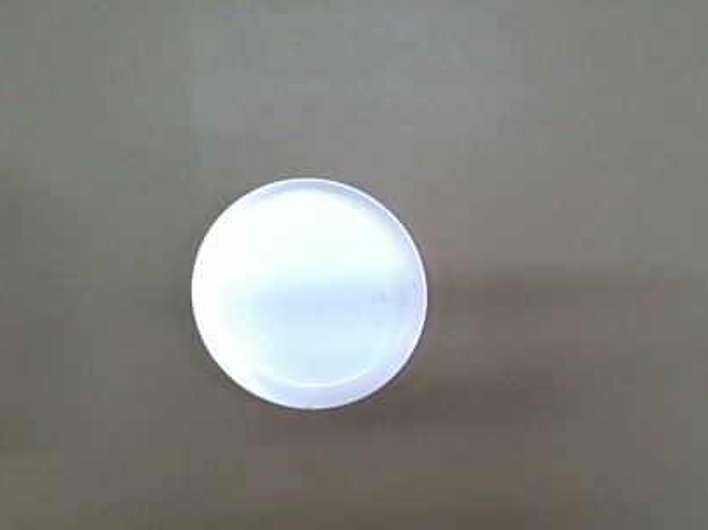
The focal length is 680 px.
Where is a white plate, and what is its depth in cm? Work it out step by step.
Position in the image: (309, 290)
Opposite edges: (226, 210), (391, 376)
Span in pixels = √((391 − 226)² + (376 − 210)²) = 234 px
Actual span ≈ 18.4 cm
Distance = focal length × actual span / span in pixels = 680 × 18.4 / 234 = 53.5 cm
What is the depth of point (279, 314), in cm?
55.3
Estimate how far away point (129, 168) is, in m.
0.525
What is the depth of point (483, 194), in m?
0.532
